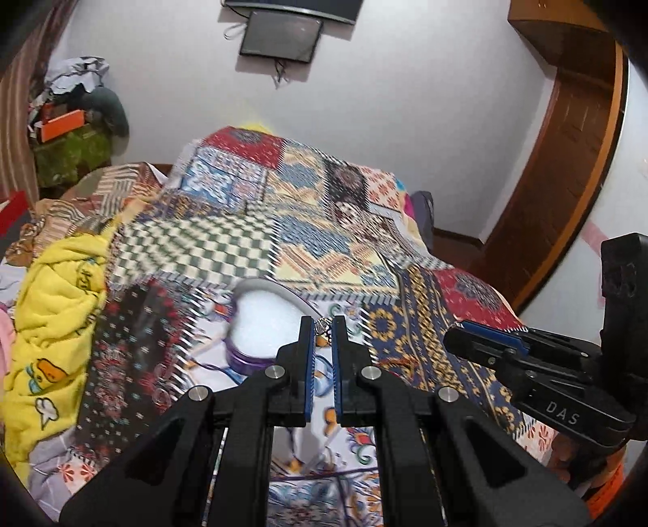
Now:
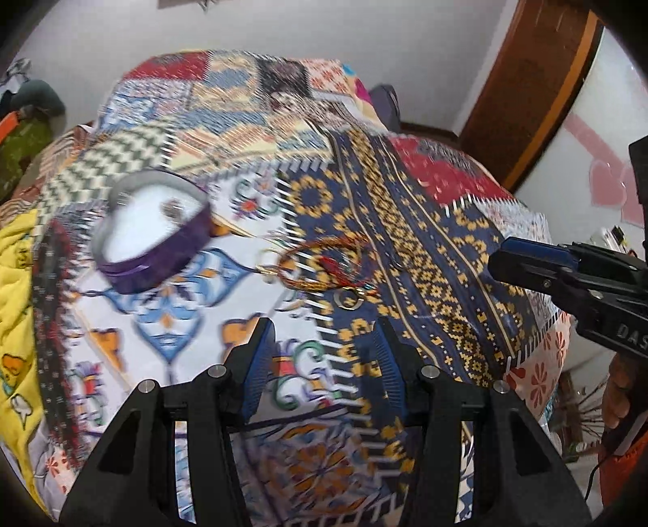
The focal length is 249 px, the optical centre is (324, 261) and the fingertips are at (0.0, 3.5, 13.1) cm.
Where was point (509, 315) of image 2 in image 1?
[503, 414]
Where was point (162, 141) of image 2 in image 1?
[268, 248]
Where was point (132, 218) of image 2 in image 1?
[253, 317]
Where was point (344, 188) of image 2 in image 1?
[404, 320]
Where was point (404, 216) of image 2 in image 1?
[441, 343]
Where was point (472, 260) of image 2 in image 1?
[484, 378]
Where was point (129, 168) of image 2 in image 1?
[236, 262]
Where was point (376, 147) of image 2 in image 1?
[428, 286]
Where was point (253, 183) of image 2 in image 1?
[344, 308]
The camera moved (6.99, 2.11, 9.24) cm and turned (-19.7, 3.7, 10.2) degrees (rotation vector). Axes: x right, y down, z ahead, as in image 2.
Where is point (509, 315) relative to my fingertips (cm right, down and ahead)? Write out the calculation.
Same point in image 1: (503, 414)
Lens distortion: too large to triangulate
Depth ≈ 15.3 cm
Right of the camera ≈ 14.5 cm
Down from the camera ≈ 4.3 cm
From the fingertips = (right, down, depth) − fingertips = (14.5, 4.3, 15.3) − (0.0, 3.5, 13.1) = (14.5, 0.8, 2.2) cm
Is that point where the fingertips would close? no
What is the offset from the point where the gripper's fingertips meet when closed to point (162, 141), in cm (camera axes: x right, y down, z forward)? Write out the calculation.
Same point in image 1: (268, 248)
Lens distortion: too large to triangulate
Depth ≈ 20.6 cm
Right of the camera ≈ -17.8 cm
Down from the camera ≈ -13.1 cm
From the fingertips = (right, down, depth) − fingertips = (-17.8, -13.1, 20.6) − (0.0, 3.5, 13.1) = (-17.8, -16.6, 7.5) cm
Is that point where the fingertips would close? no
